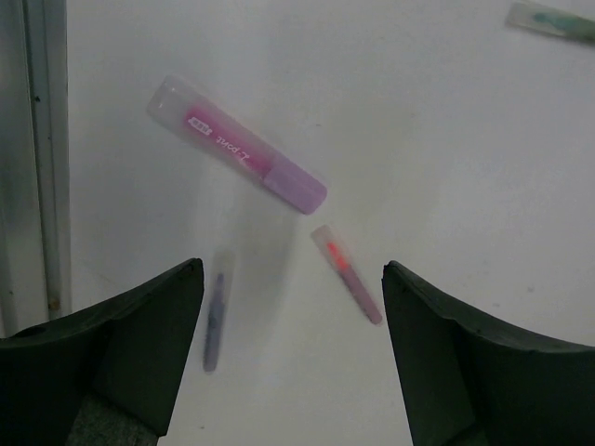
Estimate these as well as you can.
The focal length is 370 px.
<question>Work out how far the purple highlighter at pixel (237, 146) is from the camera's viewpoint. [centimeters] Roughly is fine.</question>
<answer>I'd say 21cm.</answer>
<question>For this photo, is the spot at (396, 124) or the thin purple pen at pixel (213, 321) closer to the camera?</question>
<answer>The spot at (396, 124), it seems.</answer>
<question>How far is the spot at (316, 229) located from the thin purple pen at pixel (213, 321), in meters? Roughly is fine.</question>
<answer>Somewhere around 0.11m.</answer>
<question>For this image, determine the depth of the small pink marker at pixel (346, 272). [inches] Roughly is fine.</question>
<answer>The small pink marker at pixel (346, 272) sits about 11in away.</answer>
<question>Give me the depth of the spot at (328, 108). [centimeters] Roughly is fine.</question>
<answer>22cm, roughly.</answer>
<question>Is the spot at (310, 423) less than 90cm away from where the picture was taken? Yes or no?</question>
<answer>Yes.</answer>
